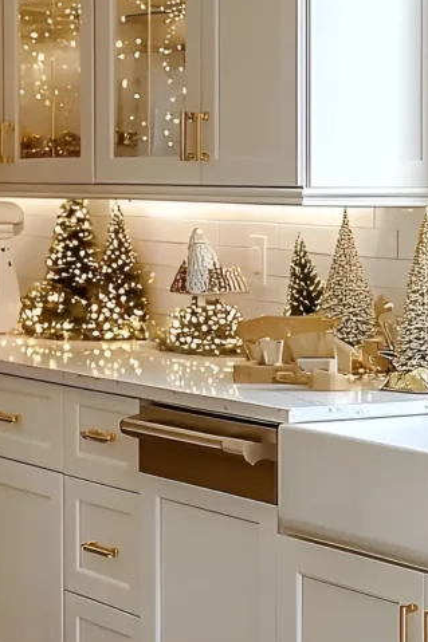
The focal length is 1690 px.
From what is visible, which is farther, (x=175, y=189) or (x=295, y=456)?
(x=175, y=189)

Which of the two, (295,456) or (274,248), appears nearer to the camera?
(295,456)

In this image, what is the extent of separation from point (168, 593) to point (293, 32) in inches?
50.6

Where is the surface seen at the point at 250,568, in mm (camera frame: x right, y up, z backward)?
(75, -516, -3527)

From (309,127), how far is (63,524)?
1.16 metres

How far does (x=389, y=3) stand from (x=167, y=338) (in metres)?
1.11

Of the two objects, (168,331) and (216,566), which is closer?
(216,566)

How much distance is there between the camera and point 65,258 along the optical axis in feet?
16.2

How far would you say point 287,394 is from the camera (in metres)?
3.61

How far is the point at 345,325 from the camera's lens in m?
4.04

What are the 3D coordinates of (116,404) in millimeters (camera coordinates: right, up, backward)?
(-227, -193, -3929)

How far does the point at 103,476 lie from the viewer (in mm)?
3998

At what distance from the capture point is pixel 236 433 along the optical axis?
3.52 m

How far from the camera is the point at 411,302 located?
377cm

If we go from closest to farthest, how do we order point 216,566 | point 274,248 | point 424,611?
point 424,611 < point 216,566 < point 274,248

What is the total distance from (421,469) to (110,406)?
3.67 feet

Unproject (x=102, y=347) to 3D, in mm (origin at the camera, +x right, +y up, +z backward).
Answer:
(-300, -72, -4577)

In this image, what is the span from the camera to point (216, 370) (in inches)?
160

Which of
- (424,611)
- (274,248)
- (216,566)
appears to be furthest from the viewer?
(274,248)

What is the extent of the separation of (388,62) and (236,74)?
1.17ft

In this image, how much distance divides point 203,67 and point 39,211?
143 centimetres

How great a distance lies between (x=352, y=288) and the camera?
4054 millimetres

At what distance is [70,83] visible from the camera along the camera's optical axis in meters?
4.59
